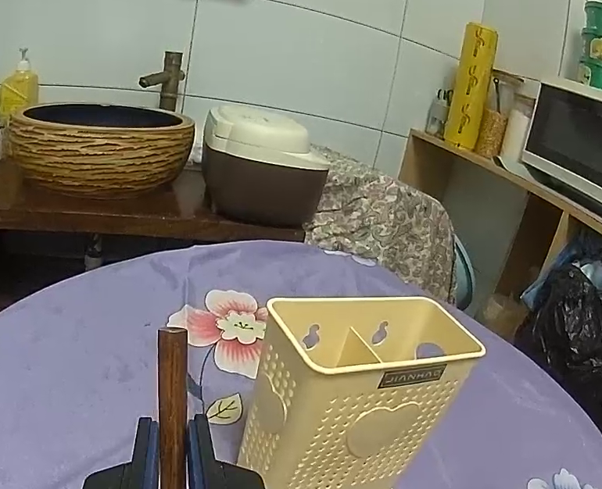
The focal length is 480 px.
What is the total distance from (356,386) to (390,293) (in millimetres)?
458

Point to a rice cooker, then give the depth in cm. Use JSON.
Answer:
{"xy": [263, 168], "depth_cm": 81.7}

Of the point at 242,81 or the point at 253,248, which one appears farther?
the point at 242,81

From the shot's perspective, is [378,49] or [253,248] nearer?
[253,248]

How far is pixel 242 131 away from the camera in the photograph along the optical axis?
0.807 metres

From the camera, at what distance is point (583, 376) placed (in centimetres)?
77.2

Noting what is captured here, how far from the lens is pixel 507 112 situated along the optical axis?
122.4cm

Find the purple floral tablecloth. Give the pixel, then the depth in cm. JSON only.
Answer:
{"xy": [32, 410], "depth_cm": 32.8}

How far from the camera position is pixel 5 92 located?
947mm

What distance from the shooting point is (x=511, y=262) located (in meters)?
1.251

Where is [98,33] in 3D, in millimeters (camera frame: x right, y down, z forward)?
(-468, -549, 1045)

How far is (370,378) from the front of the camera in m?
0.256

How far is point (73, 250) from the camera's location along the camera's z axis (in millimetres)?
1126

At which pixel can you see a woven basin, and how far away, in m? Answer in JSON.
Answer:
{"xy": [102, 148], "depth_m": 0.764}

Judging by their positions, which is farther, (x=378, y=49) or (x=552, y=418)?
(x=378, y=49)

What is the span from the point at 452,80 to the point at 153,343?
133.3 cm

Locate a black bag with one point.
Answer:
[587,332]

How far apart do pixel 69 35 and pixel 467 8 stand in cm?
118.2

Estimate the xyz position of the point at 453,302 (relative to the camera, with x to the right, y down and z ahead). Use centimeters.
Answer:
(38.4, 13.1, 114.5)

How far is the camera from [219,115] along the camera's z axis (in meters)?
0.870

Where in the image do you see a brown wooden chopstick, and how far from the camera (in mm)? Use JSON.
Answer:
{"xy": [170, 379], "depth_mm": 107}

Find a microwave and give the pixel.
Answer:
(595,148)

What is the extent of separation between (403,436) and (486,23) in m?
1.461
